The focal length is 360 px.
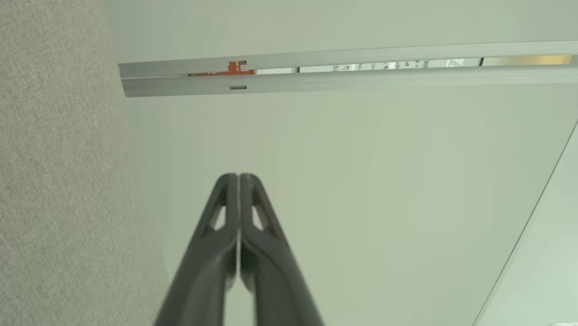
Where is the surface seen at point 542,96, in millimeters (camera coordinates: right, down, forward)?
(537, -142, 834)

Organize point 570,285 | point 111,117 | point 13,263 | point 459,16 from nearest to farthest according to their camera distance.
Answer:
point 13,263
point 111,117
point 459,16
point 570,285

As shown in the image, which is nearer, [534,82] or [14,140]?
[14,140]

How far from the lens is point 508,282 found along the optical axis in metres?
1.148

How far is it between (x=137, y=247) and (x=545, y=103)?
2.904 feet

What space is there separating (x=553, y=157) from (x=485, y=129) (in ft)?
0.655

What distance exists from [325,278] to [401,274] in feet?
0.743

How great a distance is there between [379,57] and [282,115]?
22.3 centimetres

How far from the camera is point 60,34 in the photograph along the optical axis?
24.1cm

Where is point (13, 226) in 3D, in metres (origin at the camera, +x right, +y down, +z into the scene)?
(-0.162, 0.038, 0.182)

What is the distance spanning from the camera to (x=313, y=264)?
3.436 feet

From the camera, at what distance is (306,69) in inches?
29.04

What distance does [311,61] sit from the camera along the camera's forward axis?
2.376ft

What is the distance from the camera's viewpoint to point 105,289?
29.6cm

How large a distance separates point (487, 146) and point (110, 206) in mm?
849

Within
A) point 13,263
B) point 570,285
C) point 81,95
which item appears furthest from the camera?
point 570,285

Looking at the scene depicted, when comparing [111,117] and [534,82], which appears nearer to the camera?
[111,117]

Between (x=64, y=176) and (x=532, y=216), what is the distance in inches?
44.97

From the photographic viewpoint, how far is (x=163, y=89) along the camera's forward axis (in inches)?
28.23

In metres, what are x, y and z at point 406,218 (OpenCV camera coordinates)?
(0.306, 0.145, 0.985)

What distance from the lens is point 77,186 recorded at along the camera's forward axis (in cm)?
25.6

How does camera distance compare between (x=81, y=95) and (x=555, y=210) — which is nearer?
(x=81, y=95)

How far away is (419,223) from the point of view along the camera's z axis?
3.277 ft
